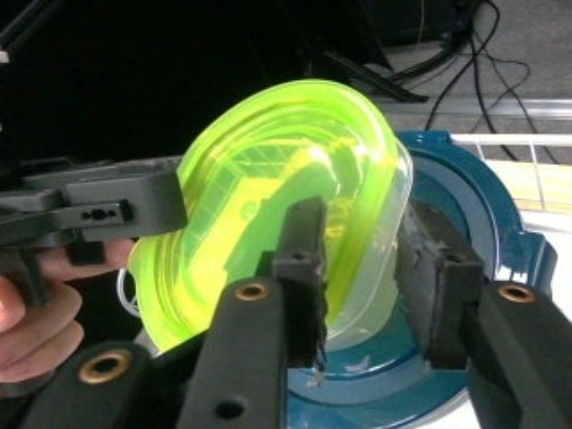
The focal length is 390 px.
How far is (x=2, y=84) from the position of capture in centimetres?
97.1

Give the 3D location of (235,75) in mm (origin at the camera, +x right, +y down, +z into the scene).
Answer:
(-173, -484, 1376)

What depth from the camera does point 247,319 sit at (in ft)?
0.21

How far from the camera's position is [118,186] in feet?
0.54

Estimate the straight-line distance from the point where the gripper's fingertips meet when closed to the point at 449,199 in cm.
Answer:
7.8

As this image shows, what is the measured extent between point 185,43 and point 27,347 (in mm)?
1217

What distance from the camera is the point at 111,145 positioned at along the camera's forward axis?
1.15 metres

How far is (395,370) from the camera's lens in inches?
5.48

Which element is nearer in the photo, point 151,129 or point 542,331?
point 542,331

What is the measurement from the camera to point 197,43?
49.72 inches

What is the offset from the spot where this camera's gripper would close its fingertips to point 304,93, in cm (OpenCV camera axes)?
(-1.2, -5.4, 4.2)

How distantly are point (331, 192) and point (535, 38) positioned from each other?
1.60 meters

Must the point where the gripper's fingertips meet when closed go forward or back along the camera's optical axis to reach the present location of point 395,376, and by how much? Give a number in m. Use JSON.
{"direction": "forward", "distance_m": 0.027}

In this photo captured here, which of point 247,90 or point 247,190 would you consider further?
point 247,90

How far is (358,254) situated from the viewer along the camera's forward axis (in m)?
0.10

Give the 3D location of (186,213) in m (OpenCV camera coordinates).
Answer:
(-0.043, 0.000, 0.176)

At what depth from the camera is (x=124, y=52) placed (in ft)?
3.71

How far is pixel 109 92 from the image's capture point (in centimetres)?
112.5

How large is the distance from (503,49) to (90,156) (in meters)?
1.44

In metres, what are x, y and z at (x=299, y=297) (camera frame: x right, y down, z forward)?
(0.003, 0.016, 0.075)

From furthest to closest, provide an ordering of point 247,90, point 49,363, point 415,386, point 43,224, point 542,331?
point 247,90
point 49,363
point 43,224
point 415,386
point 542,331

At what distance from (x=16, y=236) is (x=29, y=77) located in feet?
3.43

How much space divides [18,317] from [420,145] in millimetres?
200

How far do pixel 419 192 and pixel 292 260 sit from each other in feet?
0.39

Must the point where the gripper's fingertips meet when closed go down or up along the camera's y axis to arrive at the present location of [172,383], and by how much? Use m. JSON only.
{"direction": "down", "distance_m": 0.021}

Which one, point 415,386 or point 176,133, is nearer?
point 415,386

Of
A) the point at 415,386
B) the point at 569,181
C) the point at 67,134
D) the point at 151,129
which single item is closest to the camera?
the point at 415,386
